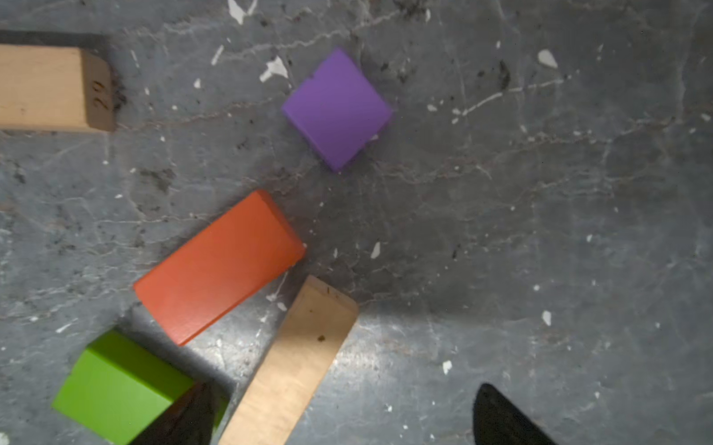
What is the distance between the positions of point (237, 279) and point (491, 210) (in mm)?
109

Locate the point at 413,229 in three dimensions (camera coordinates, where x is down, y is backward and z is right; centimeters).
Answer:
(0.3, -13.0, 2.4)

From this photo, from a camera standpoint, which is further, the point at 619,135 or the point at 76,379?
the point at 619,135

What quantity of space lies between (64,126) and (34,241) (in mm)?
52

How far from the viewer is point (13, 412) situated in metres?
0.126

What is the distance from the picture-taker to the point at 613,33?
0.419 ft

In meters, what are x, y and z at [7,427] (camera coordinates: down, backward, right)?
(0.087, -0.126, -0.158)

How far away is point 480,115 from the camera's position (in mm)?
127

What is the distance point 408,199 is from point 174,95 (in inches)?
4.02

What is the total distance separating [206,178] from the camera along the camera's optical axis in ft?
0.396

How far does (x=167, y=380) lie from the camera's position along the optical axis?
4.81 inches

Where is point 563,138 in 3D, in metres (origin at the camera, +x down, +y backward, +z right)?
(-0.034, -0.131, 0.088)

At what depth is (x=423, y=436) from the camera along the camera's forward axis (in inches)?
5.63

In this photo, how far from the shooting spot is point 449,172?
12.9cm

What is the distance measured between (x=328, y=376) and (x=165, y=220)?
96 mm

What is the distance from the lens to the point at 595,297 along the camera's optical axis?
0.141m

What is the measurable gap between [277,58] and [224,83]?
23 millimetres

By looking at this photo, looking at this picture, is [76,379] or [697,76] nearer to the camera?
[76,379]

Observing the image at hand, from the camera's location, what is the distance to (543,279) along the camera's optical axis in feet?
0.453

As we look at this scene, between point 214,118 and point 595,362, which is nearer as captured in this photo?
point 214,118

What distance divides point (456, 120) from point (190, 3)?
0.112m
